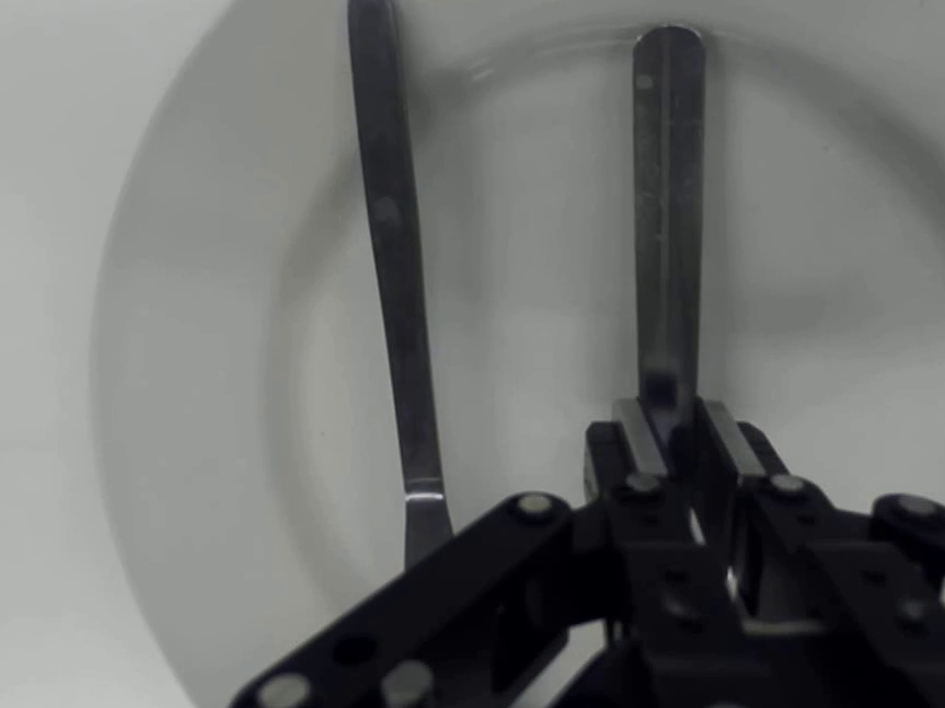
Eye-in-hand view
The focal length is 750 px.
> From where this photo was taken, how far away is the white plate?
18.8 centimetres
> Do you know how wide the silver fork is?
1.5 centimetres
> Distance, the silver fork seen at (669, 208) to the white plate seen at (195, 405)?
12.5 centimetres
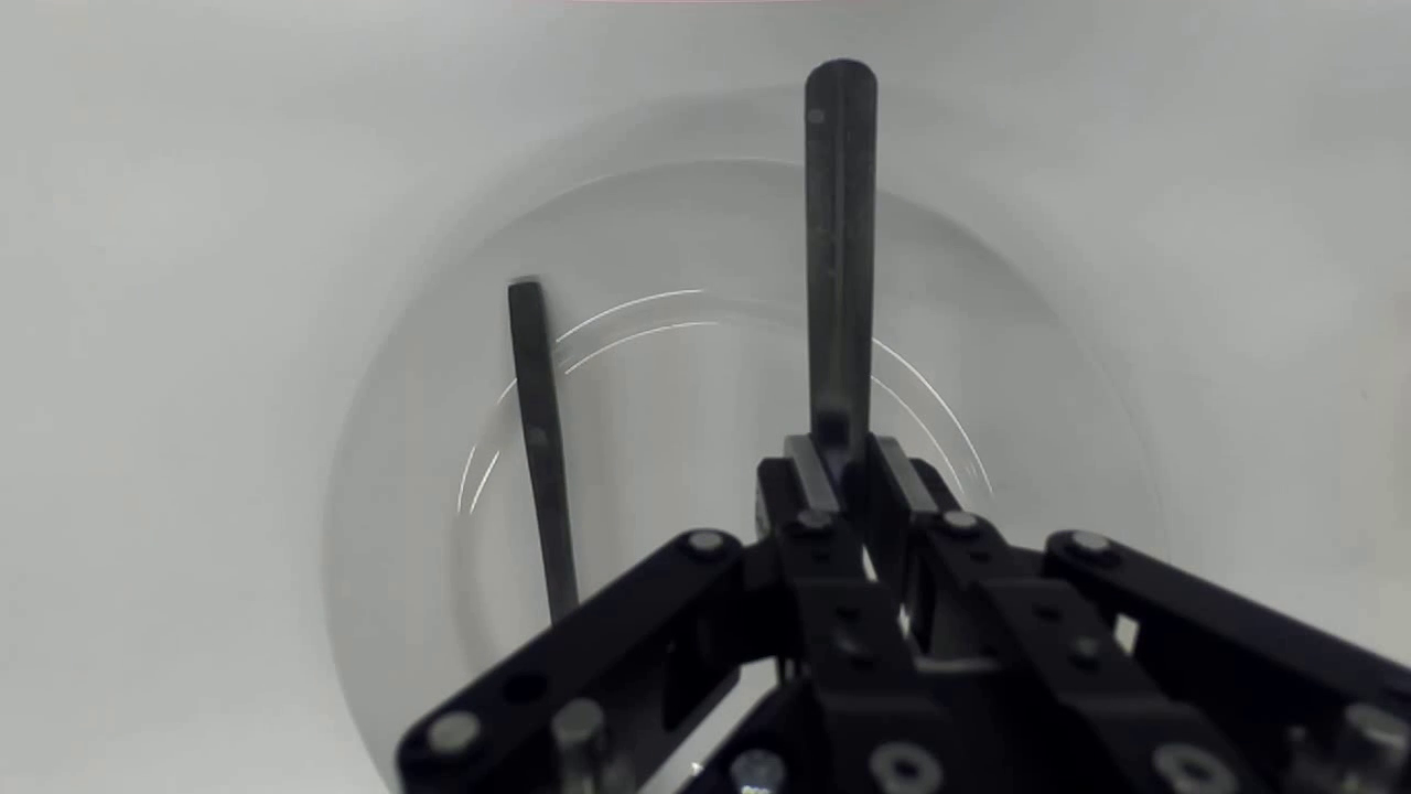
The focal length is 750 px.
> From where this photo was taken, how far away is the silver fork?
16.4 centimetres
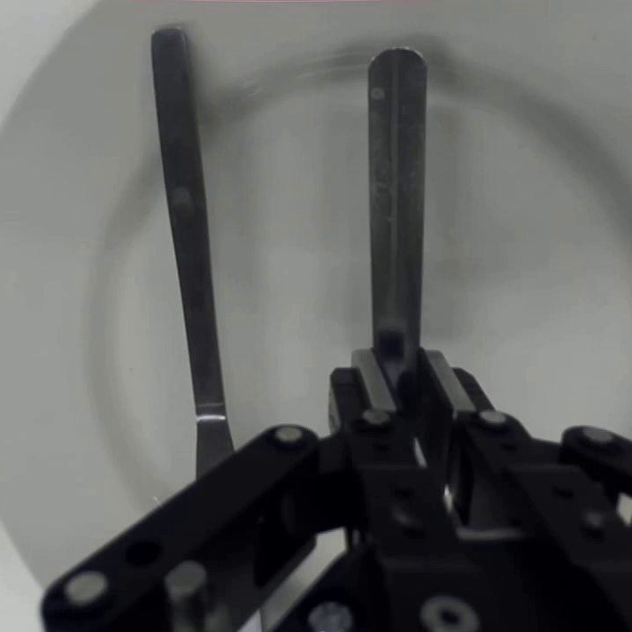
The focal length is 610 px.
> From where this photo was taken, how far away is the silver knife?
17.8 centimetres
